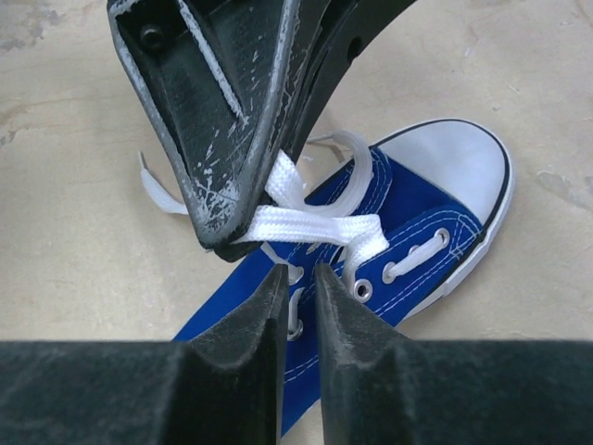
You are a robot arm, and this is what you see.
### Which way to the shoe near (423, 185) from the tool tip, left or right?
I'm going with right.

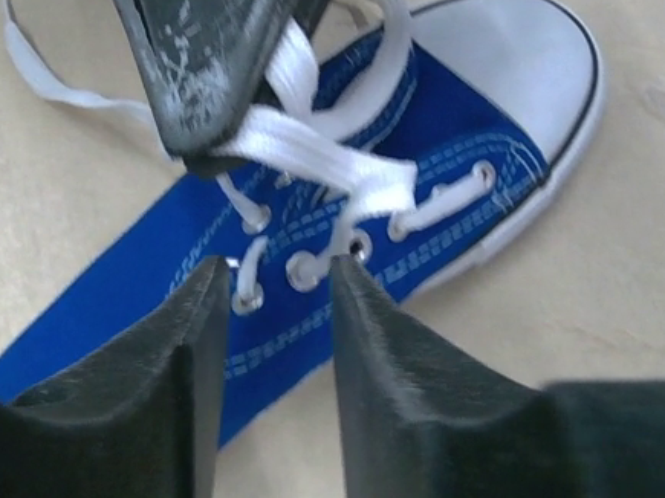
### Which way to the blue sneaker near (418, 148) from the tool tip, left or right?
I'm going with right.

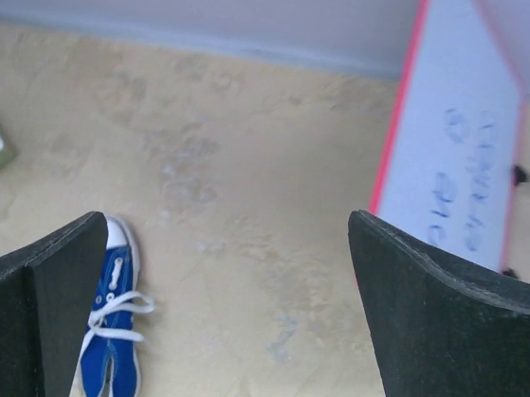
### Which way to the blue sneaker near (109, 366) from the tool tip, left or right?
I'm going with left.

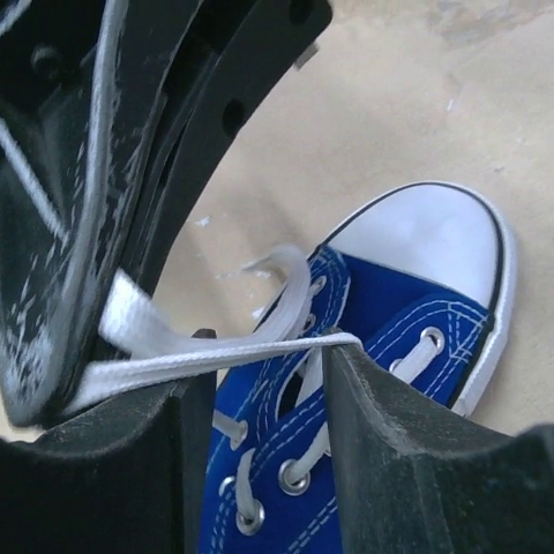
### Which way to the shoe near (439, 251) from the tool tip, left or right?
I'm going with right.

